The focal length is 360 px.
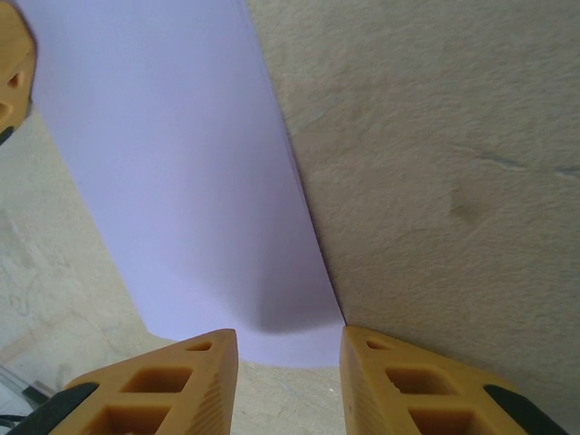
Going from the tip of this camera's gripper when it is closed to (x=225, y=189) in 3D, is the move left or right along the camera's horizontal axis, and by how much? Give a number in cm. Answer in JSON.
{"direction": "left", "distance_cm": 1.7}

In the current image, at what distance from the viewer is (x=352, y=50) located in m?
0.061

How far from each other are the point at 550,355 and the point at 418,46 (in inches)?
2.36

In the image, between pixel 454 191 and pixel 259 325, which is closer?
pixel 454 191

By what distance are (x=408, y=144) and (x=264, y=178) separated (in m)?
0.034

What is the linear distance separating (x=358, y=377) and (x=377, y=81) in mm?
58

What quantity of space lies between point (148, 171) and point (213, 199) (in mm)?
26

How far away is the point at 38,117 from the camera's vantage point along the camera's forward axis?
13.0 centimetres

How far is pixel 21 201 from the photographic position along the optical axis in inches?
6.93

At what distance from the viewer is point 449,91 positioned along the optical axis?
0.055 m

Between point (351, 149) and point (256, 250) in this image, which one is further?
point (256, 250)

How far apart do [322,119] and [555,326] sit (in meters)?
0.056

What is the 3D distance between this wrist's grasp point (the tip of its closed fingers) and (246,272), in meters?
0.024

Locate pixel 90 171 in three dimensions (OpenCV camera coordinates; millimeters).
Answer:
(-71, -16, 127)

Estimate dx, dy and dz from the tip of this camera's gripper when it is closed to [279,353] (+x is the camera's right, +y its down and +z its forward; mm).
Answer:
(-3, 10, 18)

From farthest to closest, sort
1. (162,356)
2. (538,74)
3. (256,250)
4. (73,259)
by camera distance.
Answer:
(73,259) > (256,250) > (162,356) > (538,74)

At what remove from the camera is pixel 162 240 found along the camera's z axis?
12.0cm

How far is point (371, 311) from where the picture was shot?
0.275 feet

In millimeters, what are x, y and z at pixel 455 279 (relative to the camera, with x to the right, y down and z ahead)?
(32, 12, 69)

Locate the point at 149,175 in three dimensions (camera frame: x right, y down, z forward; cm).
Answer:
(-4.2, -1.2, 10.8)

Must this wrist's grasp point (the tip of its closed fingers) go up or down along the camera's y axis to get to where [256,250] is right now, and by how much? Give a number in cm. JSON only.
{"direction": "up", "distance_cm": 2.4}

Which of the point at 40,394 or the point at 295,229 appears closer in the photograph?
the point at 295,229

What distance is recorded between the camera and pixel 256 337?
0.379 ft

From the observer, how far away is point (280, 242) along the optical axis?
90 mm

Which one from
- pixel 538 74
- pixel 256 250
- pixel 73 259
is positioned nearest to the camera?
pixel 538 74

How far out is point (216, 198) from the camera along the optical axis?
0.096m
